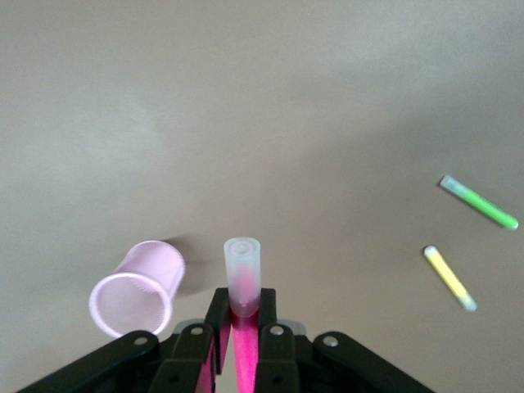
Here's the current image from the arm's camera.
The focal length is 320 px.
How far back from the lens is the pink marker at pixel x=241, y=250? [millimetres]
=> About 144 mm
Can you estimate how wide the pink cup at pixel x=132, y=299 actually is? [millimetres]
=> About 85 mm
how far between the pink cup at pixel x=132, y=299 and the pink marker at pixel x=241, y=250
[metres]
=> About 0.351 m
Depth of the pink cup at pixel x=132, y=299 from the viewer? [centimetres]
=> About 43.0 cm
